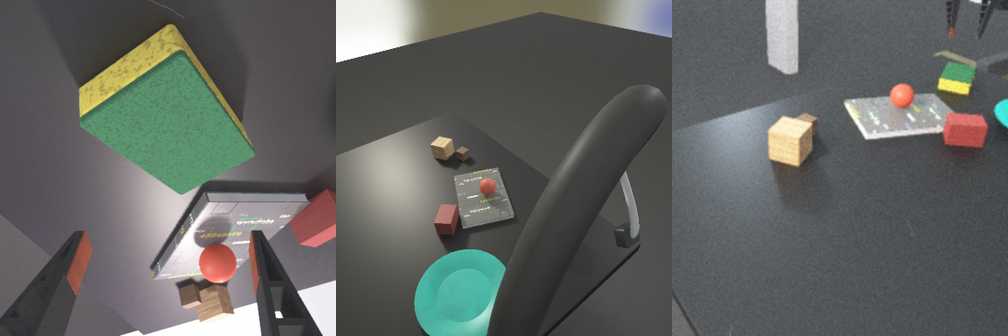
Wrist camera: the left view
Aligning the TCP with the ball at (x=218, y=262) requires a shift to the right.
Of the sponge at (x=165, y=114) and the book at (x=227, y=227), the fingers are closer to the sponge.
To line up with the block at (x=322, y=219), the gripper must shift right.
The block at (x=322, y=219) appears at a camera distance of 15 in.
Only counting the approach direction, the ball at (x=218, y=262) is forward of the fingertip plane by 5 in.
